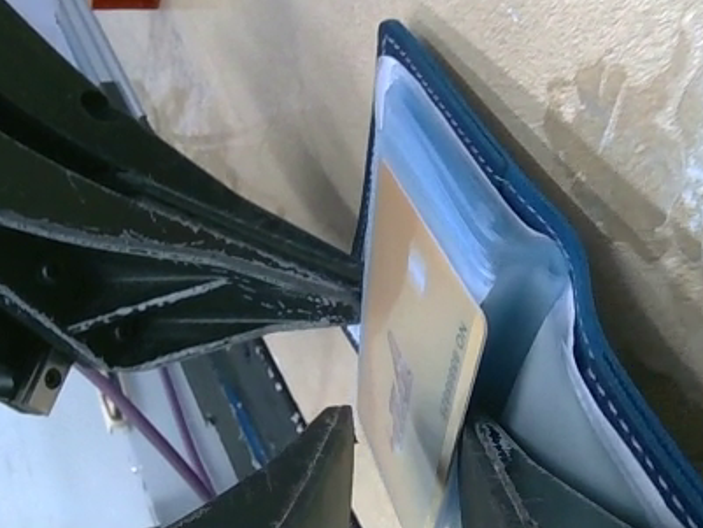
i need the depth for the surface at [158, 288]
184 mm
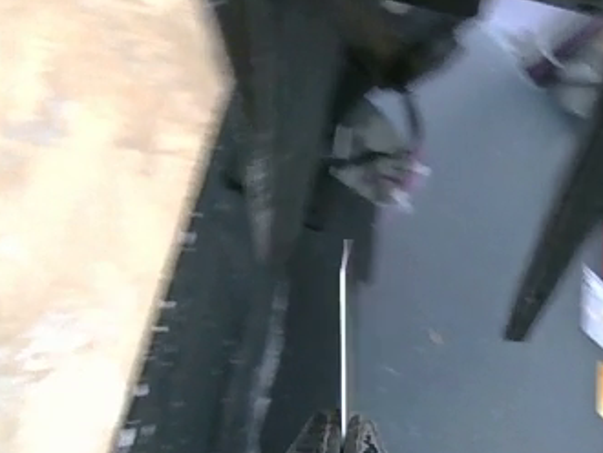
i need the depth for the surface at [183, 139]
418 mm
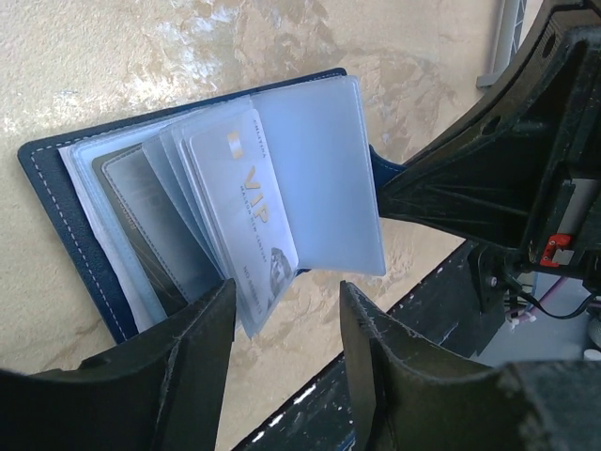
i need the depth for the surface at [424, 281]
302 mm
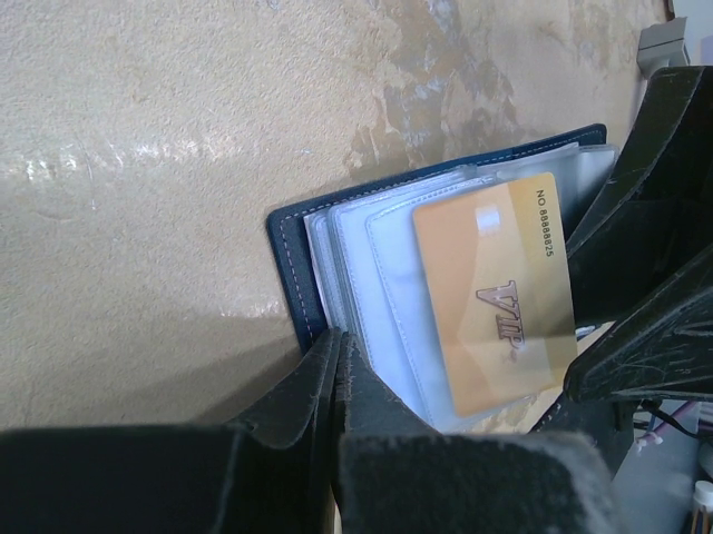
i need the depth for the surface at [300, 28]
137 mm
